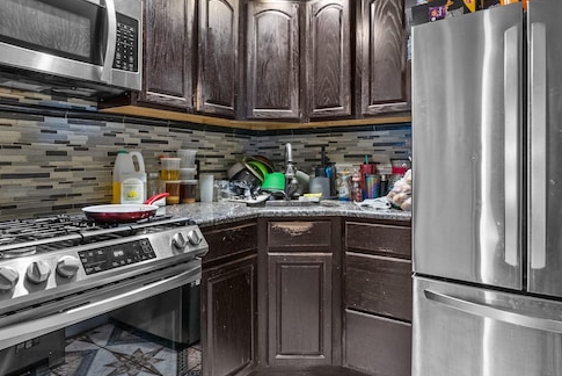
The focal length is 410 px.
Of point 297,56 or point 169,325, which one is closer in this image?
point 169,325

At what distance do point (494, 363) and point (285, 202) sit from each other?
119 centimetres

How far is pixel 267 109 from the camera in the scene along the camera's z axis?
2.44 meters

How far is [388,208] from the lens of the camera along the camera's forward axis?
205 centimetres

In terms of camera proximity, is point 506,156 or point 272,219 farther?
point 272,219

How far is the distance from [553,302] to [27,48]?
189cm

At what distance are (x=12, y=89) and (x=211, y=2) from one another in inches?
43.9

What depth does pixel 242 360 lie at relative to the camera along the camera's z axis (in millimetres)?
1932

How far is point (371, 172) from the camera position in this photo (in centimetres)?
252

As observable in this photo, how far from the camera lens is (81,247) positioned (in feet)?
3.91

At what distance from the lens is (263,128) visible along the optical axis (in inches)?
113

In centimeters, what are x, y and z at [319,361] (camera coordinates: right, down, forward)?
(18, 85, 206)

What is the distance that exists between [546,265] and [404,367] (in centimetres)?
84

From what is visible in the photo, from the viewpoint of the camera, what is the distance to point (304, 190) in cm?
268

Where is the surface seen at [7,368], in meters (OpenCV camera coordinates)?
(-0.70, 0.46, 1.02)

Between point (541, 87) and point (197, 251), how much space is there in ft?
4.18

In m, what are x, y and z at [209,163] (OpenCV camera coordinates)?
(-0.47, -0.16, 2.62)

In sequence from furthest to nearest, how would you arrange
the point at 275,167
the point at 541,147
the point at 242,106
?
the point at 275,167
the point at 242,106
the point at 541,147

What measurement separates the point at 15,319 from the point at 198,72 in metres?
1.47

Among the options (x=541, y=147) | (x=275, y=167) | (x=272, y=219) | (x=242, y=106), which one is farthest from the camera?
(x=275, y=167)

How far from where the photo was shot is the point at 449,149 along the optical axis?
1501mm

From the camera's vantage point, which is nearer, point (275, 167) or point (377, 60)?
point (377, 60)

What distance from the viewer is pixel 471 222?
4.80 ft
